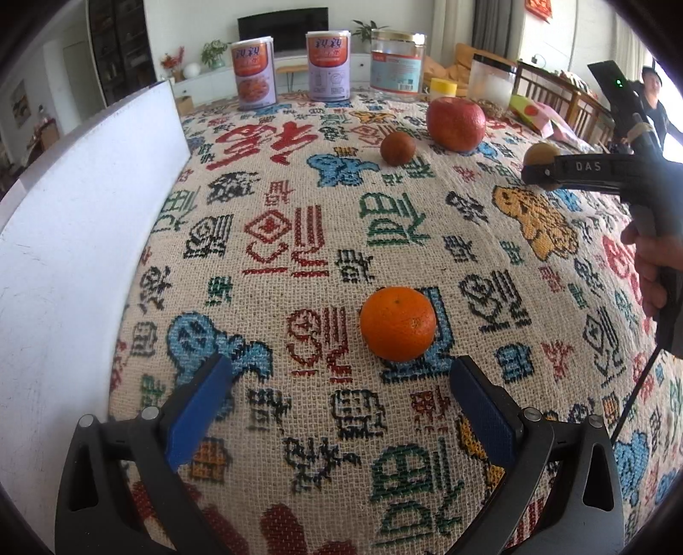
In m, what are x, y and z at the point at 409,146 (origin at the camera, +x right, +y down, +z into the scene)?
(0.060, -0.114, 0.193)

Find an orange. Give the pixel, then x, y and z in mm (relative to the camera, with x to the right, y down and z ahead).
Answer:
(398,322), at (23, 16, 99)

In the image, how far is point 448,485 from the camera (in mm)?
79

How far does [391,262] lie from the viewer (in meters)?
0.147

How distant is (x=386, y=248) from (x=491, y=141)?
268 mm

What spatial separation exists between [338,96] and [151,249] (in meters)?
0.331

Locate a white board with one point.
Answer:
(64, 255)

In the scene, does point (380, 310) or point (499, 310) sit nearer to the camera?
point (380, 310)

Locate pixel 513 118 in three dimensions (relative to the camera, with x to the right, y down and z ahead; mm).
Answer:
(356, -331, 367)

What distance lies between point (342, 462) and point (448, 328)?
80 millimetres

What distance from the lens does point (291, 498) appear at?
3.08 inches

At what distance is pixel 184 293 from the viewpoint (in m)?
0.135

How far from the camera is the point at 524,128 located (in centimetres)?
33.5

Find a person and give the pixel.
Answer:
[653, 98]

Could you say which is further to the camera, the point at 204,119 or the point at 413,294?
the point at 204,119

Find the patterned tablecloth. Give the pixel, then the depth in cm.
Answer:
(298, 238), 15.9 cm

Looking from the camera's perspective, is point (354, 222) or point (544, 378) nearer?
point (544, 378)

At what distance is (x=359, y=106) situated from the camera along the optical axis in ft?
1.035

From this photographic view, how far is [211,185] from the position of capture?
19.9cm

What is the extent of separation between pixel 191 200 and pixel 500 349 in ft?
0.792

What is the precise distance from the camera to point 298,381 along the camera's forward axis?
0.356ft
